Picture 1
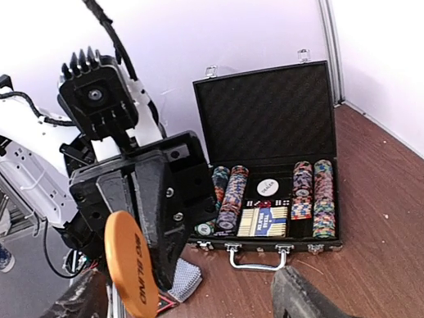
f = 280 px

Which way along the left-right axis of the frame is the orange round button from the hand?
left
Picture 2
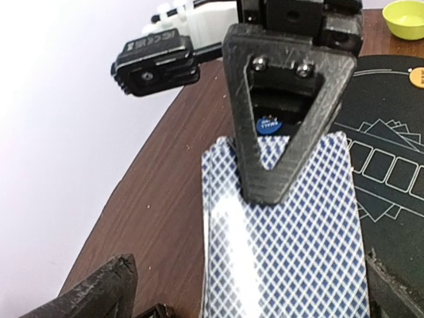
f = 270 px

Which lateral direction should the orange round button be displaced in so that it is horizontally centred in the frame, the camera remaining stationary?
left
